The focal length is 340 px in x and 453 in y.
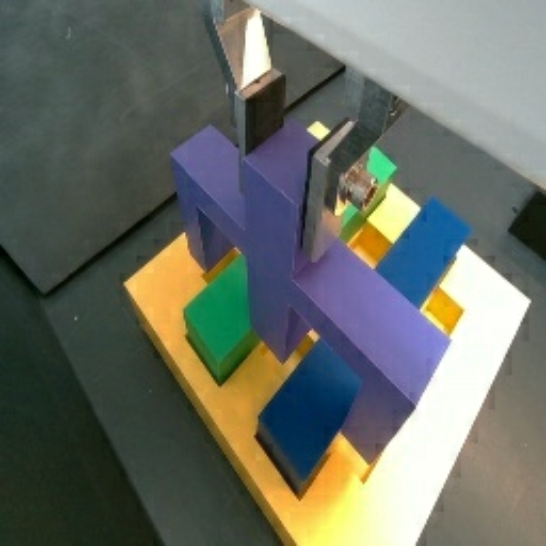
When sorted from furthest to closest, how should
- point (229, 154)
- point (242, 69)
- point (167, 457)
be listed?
point (167, 457)
point (229, 154)
point (242, 69)

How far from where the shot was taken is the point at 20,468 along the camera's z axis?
0.541 feet

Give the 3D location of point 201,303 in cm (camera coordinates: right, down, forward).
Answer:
(-4.3, 1.4, 22.2)

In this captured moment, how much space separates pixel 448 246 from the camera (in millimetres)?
253

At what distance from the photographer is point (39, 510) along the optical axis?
159 mm

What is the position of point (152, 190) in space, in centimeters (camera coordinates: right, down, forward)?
(-12.0, -6.7, 35.1)

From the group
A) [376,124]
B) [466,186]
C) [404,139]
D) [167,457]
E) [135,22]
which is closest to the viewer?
[376,124]

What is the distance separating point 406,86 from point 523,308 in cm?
26.6

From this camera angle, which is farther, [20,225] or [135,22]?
[135,22]

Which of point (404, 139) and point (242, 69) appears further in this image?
point (404, 139)

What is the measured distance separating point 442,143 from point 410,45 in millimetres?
432

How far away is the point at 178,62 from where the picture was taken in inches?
13.96

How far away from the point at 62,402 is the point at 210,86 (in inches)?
11.03

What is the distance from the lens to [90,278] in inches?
12.65

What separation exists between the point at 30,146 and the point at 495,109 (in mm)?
343

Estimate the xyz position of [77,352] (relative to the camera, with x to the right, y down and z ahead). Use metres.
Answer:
(-0.164, 0.051, 0.288)

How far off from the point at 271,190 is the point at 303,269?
0.114 ft

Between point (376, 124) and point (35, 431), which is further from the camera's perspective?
point (35, 431)

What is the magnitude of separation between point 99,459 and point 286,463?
0.135 m

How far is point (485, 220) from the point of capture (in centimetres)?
37.9

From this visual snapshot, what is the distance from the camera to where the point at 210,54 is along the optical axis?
1.226 feet

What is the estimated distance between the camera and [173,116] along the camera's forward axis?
1.170ft

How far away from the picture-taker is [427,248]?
0.826 ft
